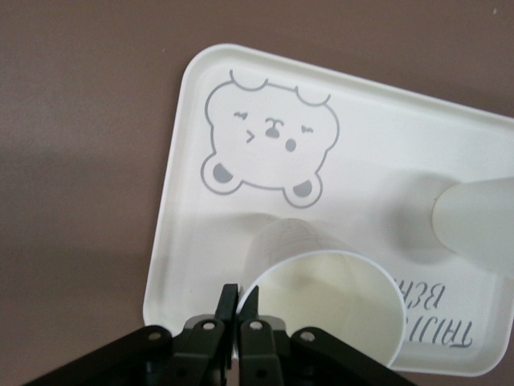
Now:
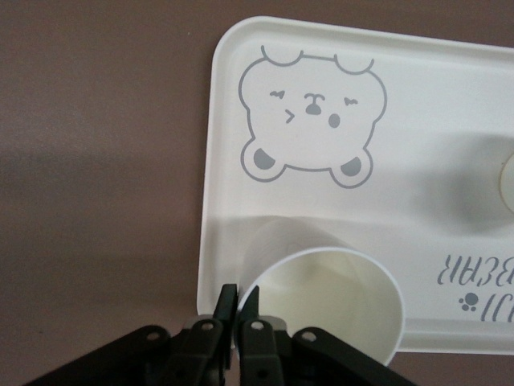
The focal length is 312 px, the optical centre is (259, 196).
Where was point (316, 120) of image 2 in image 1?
[274, 142]
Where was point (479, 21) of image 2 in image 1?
[422, 74]
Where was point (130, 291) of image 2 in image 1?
[77, 289]
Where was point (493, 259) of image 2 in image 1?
[423, 284]
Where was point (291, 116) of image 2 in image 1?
[251, 136]
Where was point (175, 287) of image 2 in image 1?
[124, 288]
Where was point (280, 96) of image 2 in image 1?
[243, 118]
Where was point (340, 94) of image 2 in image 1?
[297, 122]
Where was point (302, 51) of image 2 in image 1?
[267, 80]
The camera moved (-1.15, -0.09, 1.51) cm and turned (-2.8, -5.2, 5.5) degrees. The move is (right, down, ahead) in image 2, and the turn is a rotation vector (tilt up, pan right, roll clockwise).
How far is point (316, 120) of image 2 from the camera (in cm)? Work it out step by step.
Same point in image 1: (274, 142)
Lens distortion: small
With the camera's turn undone = (274, 142) rotated by (2.8, 5.2, -5.5) degrees = (297, 123)
Parallax in x = 297 - 316 = -19 px
Pixels from centre = 297 - 259 = 38 px
Depth = (focal length × move right - pixels from centre × move ahead) / parallax = (312 × (-1.15) - 38 × 1.51) / (-19) = (-358.8 - 57.38) / (-19) = -416.18 / (-19) = 21.9 cm
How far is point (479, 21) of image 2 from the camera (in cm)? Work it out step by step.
Same point in image 1: (422, 74)
Lens distortion: small
With the camera's turn undone = (422, 74) rotated by (2.8, 5.2, -5.5) degrees = (450, 31)
Parallax in x = 450 - 479 = -29 px
Pixels from centre = 450 - 259 = 191 px
Depth = (focal length × move right - pixels from centre × move ahead) / parallax = (312 × (-1.15) - 191 × 1.51) / (-29) = (-358.8 - 288.41) / (-29) = -647.21 / (-29) = 22.3 cm
